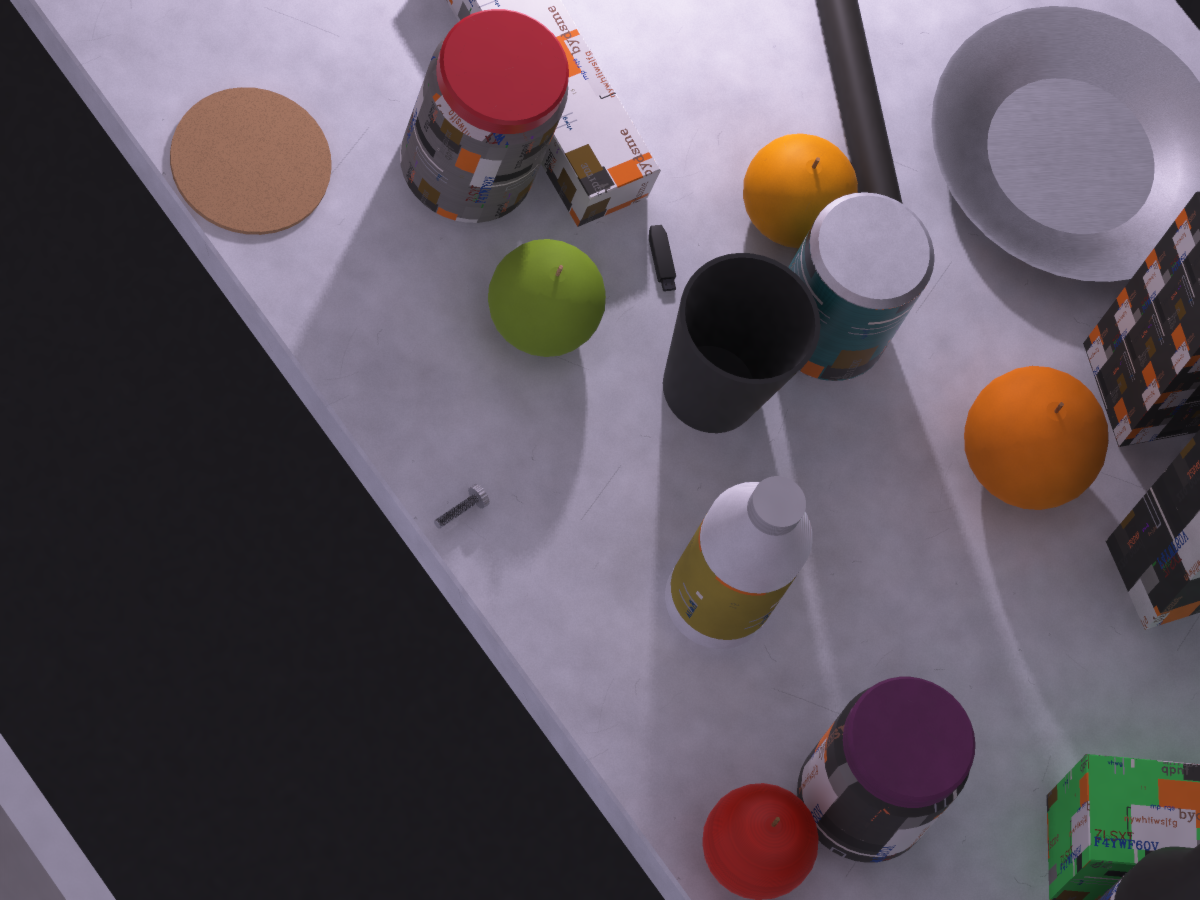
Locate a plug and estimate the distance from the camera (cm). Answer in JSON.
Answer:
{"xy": [662, 257], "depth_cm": 248.0}

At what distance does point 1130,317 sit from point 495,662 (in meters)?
0.426

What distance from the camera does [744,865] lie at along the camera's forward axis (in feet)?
7.522

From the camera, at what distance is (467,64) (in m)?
2.367

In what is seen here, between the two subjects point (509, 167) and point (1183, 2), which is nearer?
point (509, 167)

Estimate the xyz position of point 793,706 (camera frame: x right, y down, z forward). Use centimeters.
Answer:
(11.1, 14.7, 239.0)

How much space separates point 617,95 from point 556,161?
3.05 inches

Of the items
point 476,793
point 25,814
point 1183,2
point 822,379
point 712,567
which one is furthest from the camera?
point 1183,2

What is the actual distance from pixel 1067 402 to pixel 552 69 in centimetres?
35.5

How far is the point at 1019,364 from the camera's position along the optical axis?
8.234 feet

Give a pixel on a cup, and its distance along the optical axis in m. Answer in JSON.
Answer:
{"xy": [737, 340], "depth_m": 2.457}

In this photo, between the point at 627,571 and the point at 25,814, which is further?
the point at 627,571

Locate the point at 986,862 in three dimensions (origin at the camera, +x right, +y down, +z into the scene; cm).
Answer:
(22.0, 23.5, 237.7)

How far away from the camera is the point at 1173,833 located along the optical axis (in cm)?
232.6

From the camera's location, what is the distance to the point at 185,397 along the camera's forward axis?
10.515 ft

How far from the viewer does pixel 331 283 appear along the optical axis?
7.991 ft

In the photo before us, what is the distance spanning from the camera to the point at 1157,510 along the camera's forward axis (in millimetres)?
2399

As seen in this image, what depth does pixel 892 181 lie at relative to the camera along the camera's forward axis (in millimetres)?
2514
